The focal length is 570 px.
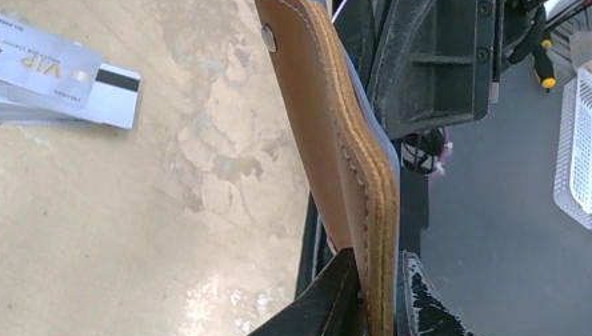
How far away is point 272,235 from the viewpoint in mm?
536

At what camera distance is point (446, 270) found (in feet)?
1.990

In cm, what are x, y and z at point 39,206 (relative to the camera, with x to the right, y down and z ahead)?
(-18.1, 2.7, 45.5)

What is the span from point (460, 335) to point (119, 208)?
1.402 ft

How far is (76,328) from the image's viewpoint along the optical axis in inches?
17.08

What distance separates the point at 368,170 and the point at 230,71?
1.635 feet

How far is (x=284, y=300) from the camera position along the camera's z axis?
1.689ft

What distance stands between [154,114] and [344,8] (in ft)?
1.191

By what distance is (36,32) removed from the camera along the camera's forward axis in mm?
488

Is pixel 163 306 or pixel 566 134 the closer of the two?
pixel 163 306

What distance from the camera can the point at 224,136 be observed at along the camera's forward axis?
553 millimetres

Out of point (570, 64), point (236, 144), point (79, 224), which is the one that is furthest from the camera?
point (570, 64)

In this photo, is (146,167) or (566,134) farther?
(566,134)

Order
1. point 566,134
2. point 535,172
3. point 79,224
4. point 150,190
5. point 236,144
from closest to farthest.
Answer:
point 79,224
point 150,190
point 236,144
point 535,172
point 566,134

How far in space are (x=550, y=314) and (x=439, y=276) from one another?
180 mm

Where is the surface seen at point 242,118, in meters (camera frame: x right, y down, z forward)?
(-0.049, -0.048, 0.572)

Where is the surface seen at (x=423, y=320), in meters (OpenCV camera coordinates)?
(0.021, 0.025, 0.092)

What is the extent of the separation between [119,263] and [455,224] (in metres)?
0.359

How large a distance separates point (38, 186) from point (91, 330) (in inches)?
4.43

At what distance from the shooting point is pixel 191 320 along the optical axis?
1.546ft

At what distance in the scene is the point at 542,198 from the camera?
0.742 meters

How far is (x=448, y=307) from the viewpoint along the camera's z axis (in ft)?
1.930
